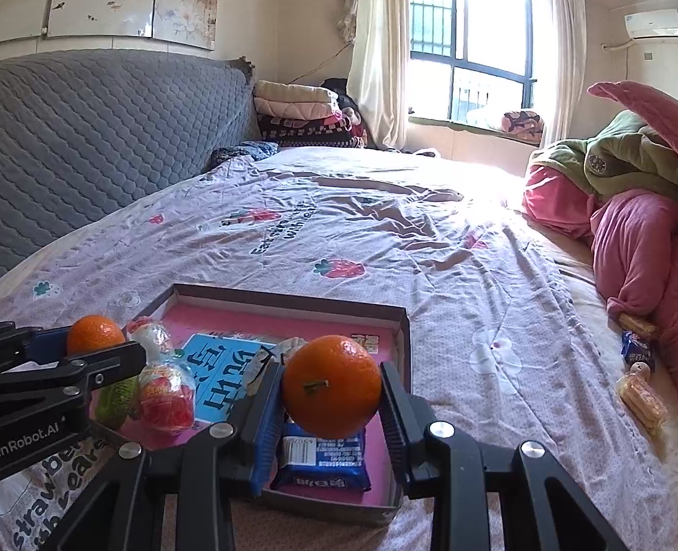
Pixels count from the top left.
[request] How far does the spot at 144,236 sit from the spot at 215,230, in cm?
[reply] 15.9
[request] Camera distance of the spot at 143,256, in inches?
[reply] 18.8
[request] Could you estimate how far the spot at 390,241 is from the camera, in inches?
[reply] 22.1
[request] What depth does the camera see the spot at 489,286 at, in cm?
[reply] 42.8
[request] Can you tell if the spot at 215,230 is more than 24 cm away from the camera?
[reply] Yes.
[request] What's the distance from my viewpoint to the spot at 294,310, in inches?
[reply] 14.2
